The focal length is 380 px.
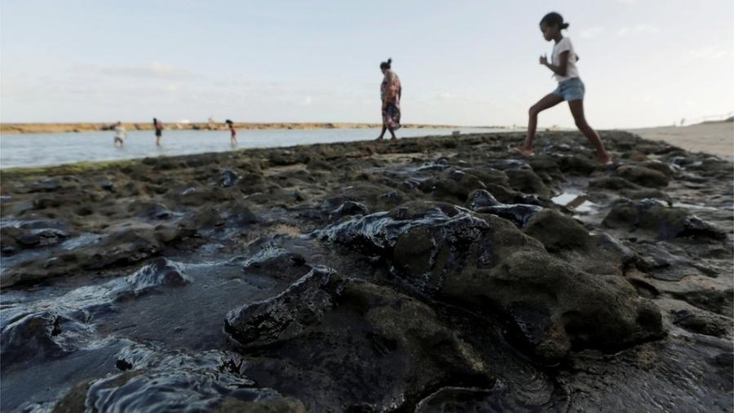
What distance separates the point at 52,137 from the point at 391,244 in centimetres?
4483

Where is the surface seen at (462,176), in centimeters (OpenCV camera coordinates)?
(101, -32, 407)

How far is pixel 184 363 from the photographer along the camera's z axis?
1.25 metres

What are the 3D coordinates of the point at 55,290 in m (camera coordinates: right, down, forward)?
(-1.81, 0.49, 2.22)

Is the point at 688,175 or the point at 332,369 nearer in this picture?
the point at 332,369

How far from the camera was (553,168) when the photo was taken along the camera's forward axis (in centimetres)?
561

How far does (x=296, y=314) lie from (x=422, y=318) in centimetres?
50

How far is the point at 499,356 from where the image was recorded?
4.61ft

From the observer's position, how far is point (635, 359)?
4.57 feet

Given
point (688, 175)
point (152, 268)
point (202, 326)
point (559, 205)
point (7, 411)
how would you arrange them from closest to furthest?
point (7, 411) → point (202, 326) → point (152, 268) → point (559, 205) → point (688, 175)

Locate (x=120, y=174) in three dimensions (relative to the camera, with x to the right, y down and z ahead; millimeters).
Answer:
(-4354, -568, 6738)

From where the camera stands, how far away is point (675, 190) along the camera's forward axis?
450 centimetres

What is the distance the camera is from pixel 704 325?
158 centimetres

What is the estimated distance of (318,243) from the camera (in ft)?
8.63

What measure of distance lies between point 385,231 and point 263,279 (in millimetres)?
723

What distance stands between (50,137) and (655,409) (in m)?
46.1

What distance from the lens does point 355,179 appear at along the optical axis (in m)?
5.15

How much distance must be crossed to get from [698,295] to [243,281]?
90.1 inches

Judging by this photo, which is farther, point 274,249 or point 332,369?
point 274,249

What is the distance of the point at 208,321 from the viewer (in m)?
1.64

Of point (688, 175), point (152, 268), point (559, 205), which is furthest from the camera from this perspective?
point (688, 175)

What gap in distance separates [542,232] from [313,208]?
83.4 inches
